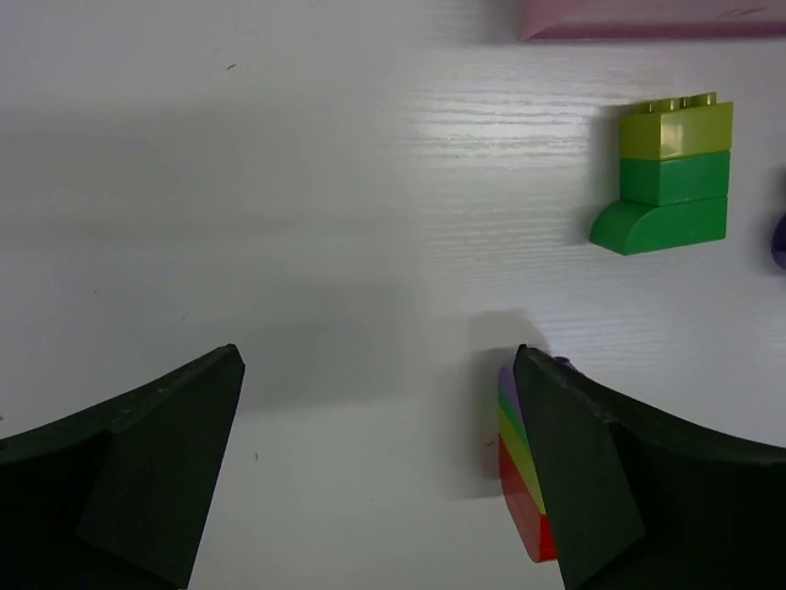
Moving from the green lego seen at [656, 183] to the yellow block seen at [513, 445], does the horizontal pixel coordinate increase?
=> no
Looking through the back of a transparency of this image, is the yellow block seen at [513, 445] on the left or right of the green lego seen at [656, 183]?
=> right
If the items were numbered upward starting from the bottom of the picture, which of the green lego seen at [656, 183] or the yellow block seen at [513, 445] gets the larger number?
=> the green lego
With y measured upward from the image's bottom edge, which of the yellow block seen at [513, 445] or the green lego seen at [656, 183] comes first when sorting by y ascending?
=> the yellow block
